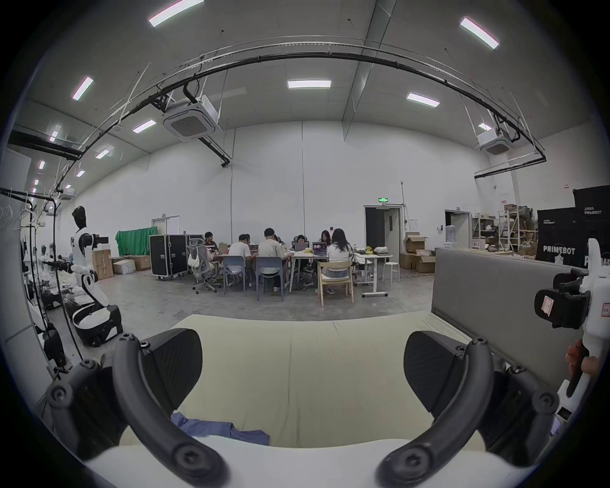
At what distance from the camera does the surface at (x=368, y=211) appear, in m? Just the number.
6.6
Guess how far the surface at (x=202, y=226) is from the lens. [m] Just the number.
5.9
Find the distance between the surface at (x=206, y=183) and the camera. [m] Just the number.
5.8
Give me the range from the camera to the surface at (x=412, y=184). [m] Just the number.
5.8
